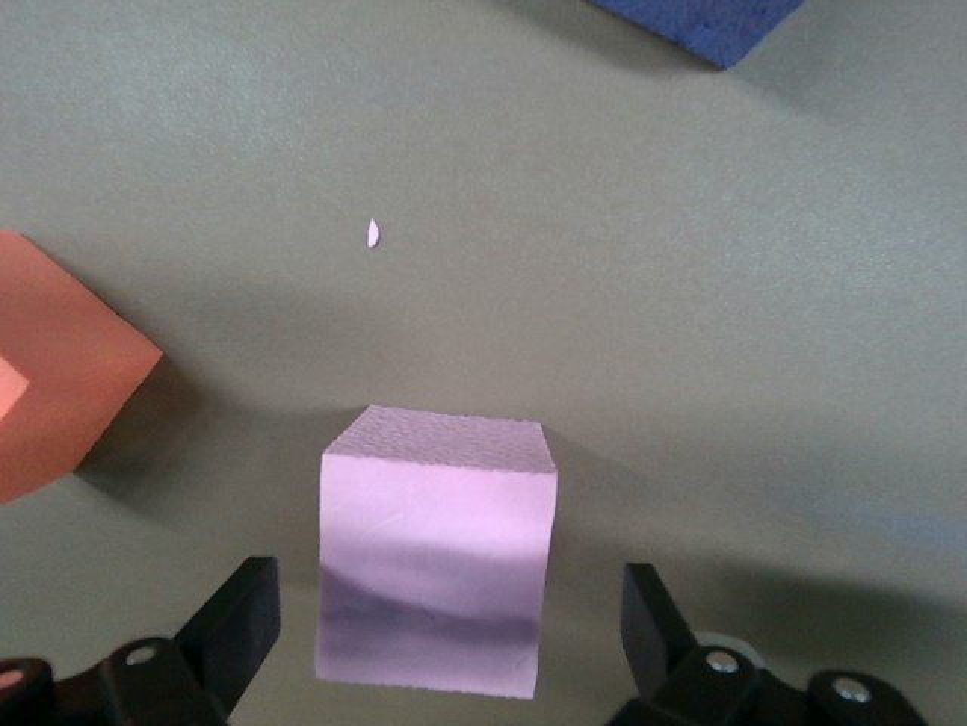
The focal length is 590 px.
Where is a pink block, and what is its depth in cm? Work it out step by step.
Pixel: (438, 513)
Edges: (320, 540), (546, 561)
Size in pixels = sqrt((546 - 320)^2 + (561 - 540)^2) = 227 px
True size: about 5.6 cm
Depth = focal length * true size / size in pixels = 590 * 5.6 / 227 = 14.6 cm
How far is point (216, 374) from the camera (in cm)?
19.9
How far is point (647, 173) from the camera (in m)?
0.188
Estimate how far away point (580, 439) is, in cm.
20.2
